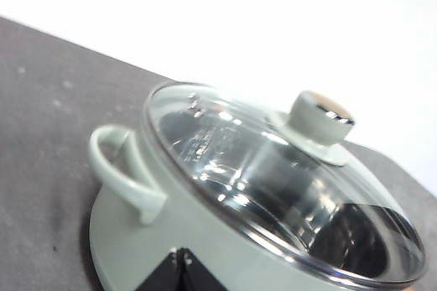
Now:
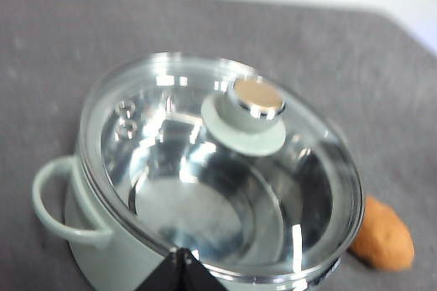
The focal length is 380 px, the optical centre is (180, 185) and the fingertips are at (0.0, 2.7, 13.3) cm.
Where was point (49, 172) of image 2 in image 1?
[106, 134]
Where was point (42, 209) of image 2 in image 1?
[98, 156]
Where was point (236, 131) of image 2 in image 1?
[304, 136]
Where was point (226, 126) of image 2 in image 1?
[294, 131]
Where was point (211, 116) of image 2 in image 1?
[279, 123]
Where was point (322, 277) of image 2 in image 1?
out of view
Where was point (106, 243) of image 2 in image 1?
[156, 211]
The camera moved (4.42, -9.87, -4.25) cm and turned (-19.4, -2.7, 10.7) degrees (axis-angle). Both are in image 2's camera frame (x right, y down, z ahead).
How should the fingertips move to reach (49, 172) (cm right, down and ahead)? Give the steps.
Same point in image 1: (106, 134)
Lens distortion: small
Without the rotation = (106, 134) rotated by (19.4, 2.7, -10.7) degrees = (96, 8)
Disparity in y = 8 − 172 = -164 px
Pixels from centre = 8 − 185 = -177 px
Depth = (focal length × move down − pixels from centre × move ahead) / disparity = (380 × (-9.87) − (-177) × (-4.25)) / (-164) = (-3750.6 − 752.25) / (-164) = -4502.85 / (-164) = 27.5 cm
Right of the camera = (x − centre x) × depth / focal length = (49 − 180) × 27.5 / 380 = -9.5 cm
Down from the camera = (y − centre y) × depth / focal length = (172 − 185) × 27.5 / 380 = -0.9 cm
From the fingertips = (right, down, depth) − fingertips = (-9.5, -0.9, 27.5) − (0.0, 2.7, 13.3) = (-9.5, -3.6, 14.2) cm
Would closing now pinch that exact spot? no
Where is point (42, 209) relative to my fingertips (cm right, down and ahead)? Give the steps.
Same point in image 1: (98, 156)
Lens distortion: small
Without the rotation = (98, 156) rotated by (19.4, 2.7, -10.7) degrees = (94, 35)
Disparity in y = 35 − 209 = -174 px
Pixels from centre = 35 − 185 = -150 px
Depth = (focal length × move down − pixels from centre × move ahead) / disparity = (380 × (-9.87) − (-150) × (-4.25)) / (-174) = (-3750.6 − 637.5) / (-174) = -4388.1 / (-174) = 25.2 cm
Right of the camera = (x − centre x) × depth / focal length = (42 − 180) × 25.2 / 380 = -9.2 cm
Down from the camera = (y − centre y) × depth / focal length = (209 − 185) × 25.2 / 380 = 1.6 cm
From the fingertips = (right, down, depth) − fingertips = (-9.2, 1.6, 25.2) − (0.0, 2.7, 13.3) = (-9.2, -1.1, 11.9) cm
Would closing now pinch that exact spot? no
